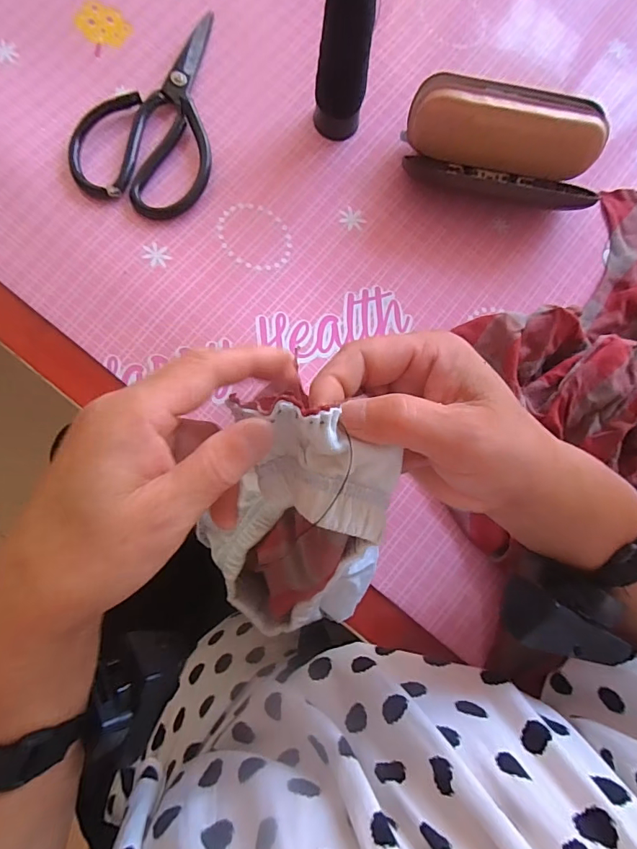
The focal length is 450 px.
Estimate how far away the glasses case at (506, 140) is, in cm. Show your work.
Opposite edges: (407, 117), (601, 153)
Physical size ≈ 16.1 cm
Size in the image = √((601 - 407)² + (153 - 117)²) = 197 px
Distance = focal length × physical size / size in the image = 450 × 16.1 / 197 = 36.8 cm
